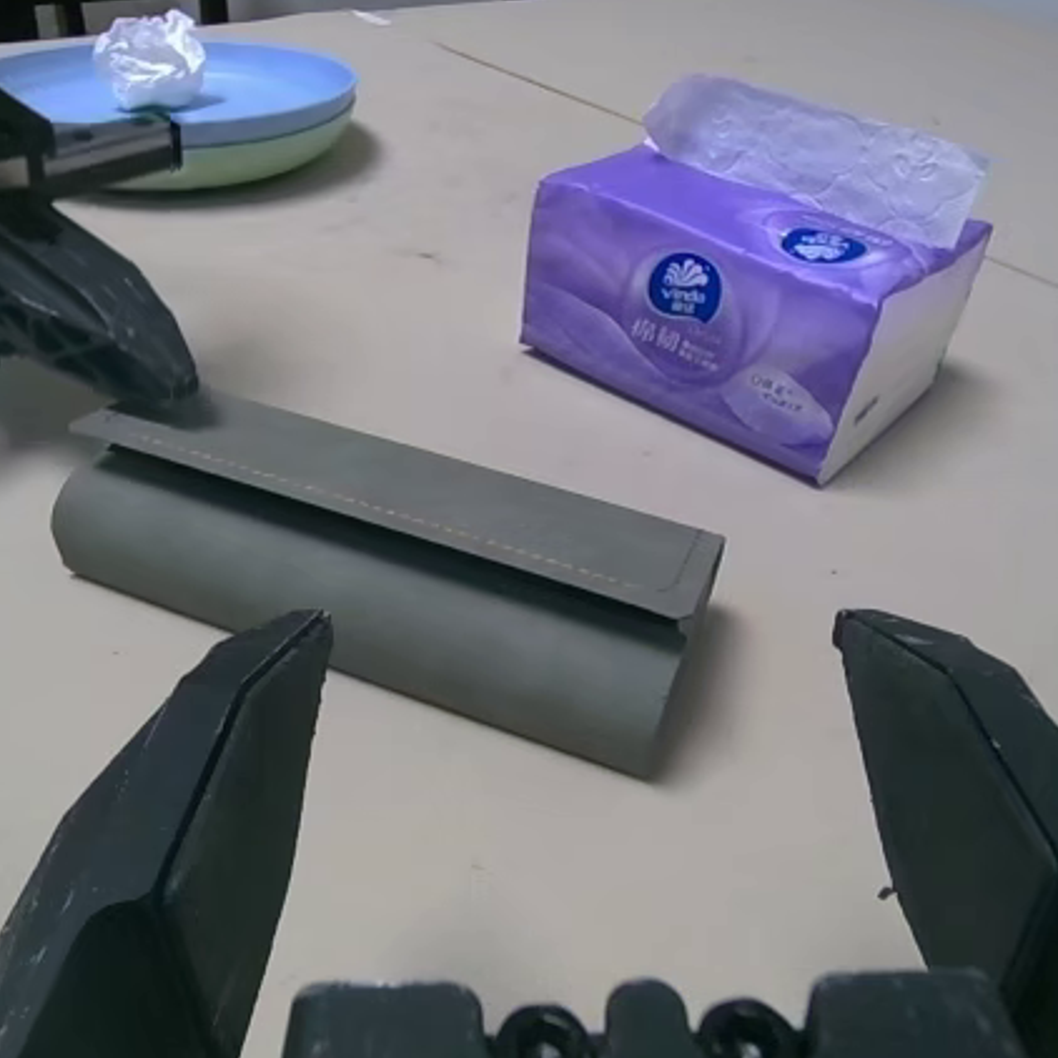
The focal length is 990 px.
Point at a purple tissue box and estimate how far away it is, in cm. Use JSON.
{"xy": [773, 324], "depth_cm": 28.4}
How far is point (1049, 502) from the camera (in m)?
0.305
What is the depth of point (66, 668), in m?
0.224
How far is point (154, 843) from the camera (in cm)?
8.0
